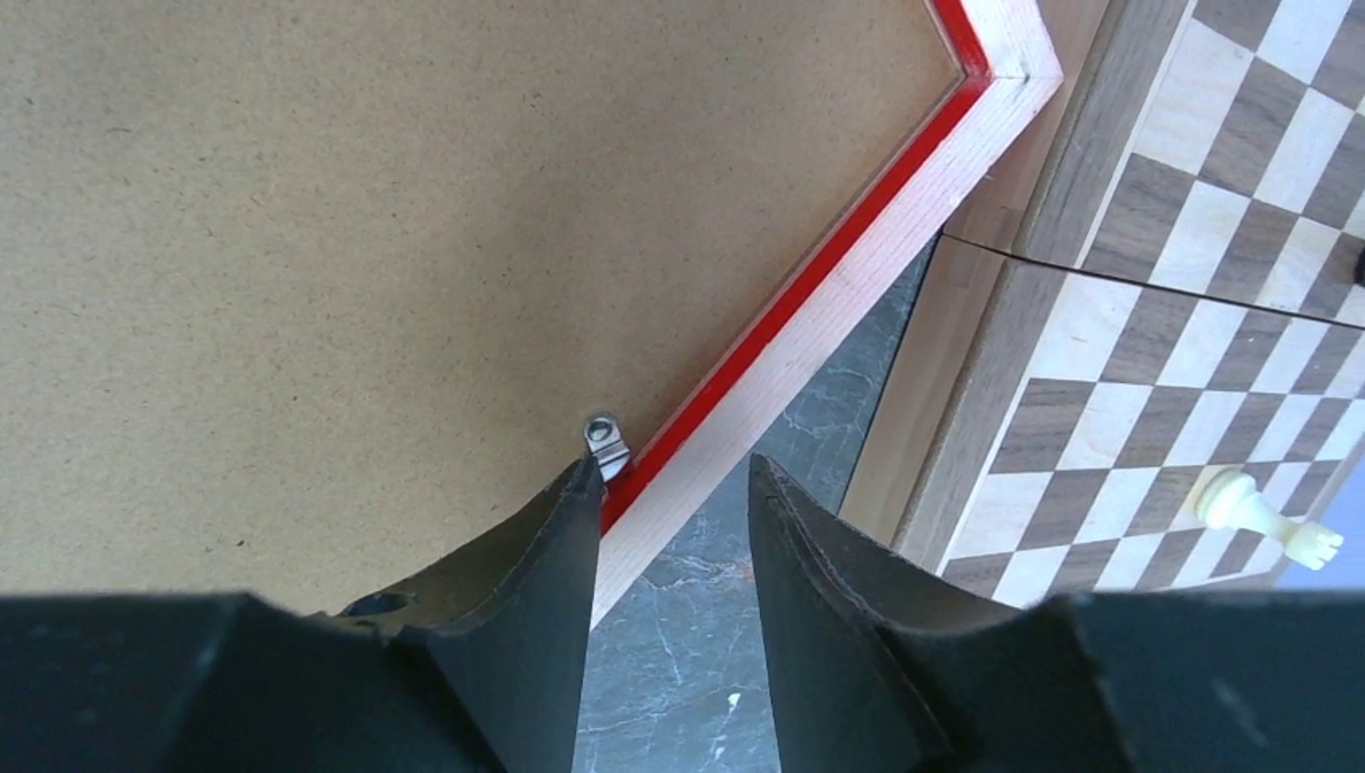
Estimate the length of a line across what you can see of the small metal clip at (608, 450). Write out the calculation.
True size ≈ 1.5 cm
Edge pixels: (594, 415), (618, 473)
Apparent size = √((618 - 594)² + (473 - 415)²) = 63 px
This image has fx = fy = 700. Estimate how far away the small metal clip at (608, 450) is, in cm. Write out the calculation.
Depth = focal length × true size / apparent size = 700 × 1.5 / 63 = 16.7 cm
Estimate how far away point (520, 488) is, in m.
0.151
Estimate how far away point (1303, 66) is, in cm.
18.3
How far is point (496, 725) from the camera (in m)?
0.064
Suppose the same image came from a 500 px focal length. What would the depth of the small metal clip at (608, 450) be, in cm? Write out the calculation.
Depth = focal length × true size / apparent size = 500 × 1.5 / 63 = 11.9 cm
